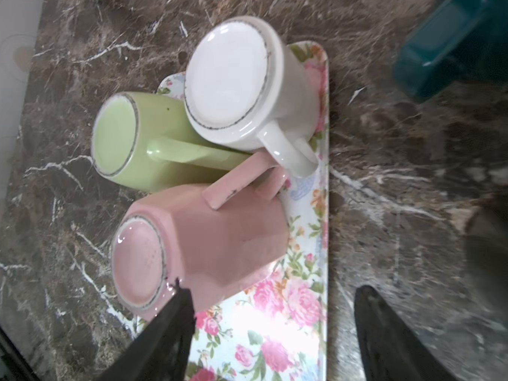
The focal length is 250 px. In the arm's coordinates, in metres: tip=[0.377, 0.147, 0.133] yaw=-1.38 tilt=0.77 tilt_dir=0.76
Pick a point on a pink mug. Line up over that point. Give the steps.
Pink mug: pixel (202, 235)
Spot straight below the gripper: (344, 250)
Error right in the picture ≈ -0.059 m
Error up in the picture ≈ 0.016 m
Picture right, in the arm's axes = (cos(yaw), sin(yaw)) = (cos(-1.38), sin(-1.38)) = (0.190, -0.982)
Picture up, in the arm's axes = (-sin(yaw), cos(yaw)) = (0.982, 0.190)
Move = error right × picture right + error up × picture up = -0.059 × (0.190, -0.982) + 0.016 × (0.982, 0.190) = (0.005, 0.061) m
Goal = tip + move = (0.377, 0.147) + (0.005, 0.061) = (0.382, 0.208) m
Length of the move = √(0.005² + 0.061²) = 0.061 m
Lined up before the move (within 0.02 m)? 0.061 ≥ 0.02, so no
